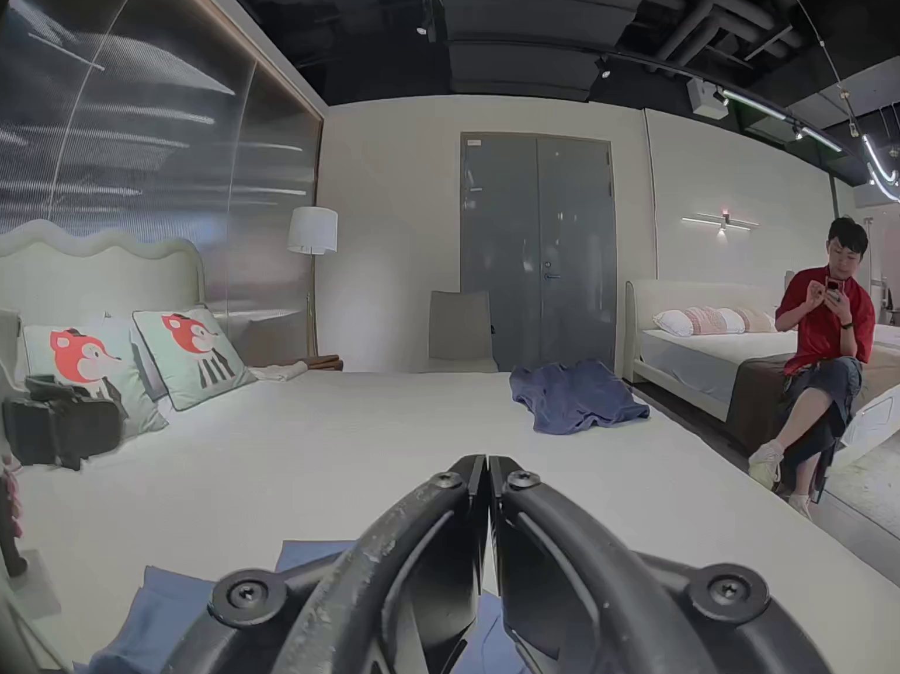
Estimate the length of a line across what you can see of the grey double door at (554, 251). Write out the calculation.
Physical size ≈ 145.2 cm
Opposite edges: (459, 251), (617, 251)
Size in the image = 617 - 459 = 158 px
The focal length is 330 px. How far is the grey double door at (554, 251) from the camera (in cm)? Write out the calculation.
Distance from the camera = focal length × physical size / size in the image = 330 × 145.2 / 158 = 303.3 cm
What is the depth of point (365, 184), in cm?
272.5
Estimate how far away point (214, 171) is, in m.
1.355
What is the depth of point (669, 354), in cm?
224.0
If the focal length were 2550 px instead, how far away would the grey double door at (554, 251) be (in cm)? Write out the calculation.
Distance from the camera = focal length × physical size / size in the image = 2550 × 145.2 / 158 = 2343.4 cm
